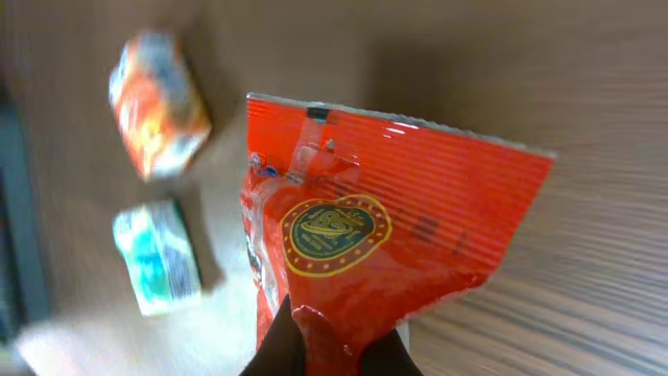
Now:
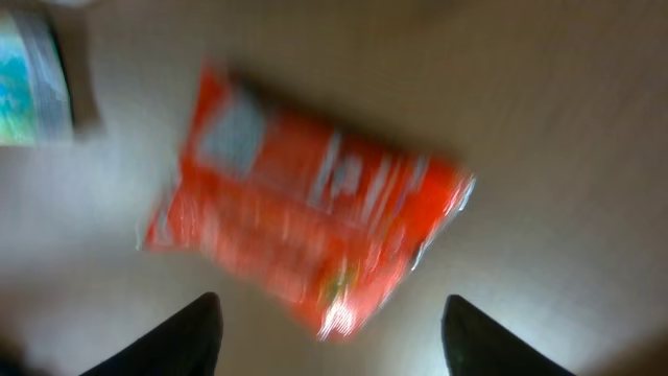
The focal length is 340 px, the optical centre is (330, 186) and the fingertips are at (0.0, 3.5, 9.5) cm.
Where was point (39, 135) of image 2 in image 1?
[170, 298]
